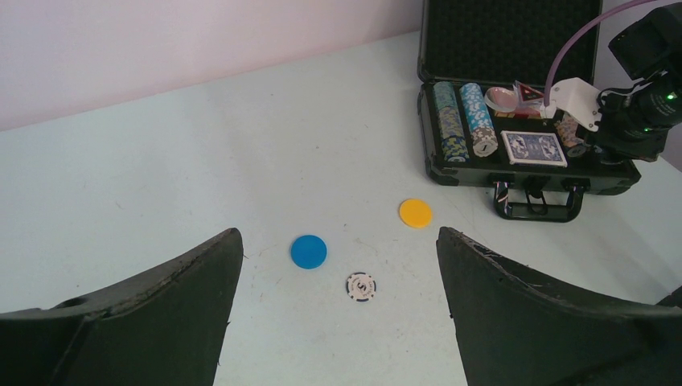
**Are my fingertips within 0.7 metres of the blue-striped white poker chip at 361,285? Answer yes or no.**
Yes.

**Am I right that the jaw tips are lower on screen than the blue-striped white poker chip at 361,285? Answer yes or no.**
No.

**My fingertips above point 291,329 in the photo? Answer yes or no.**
Yes.

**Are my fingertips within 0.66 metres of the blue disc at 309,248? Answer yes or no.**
Yes.

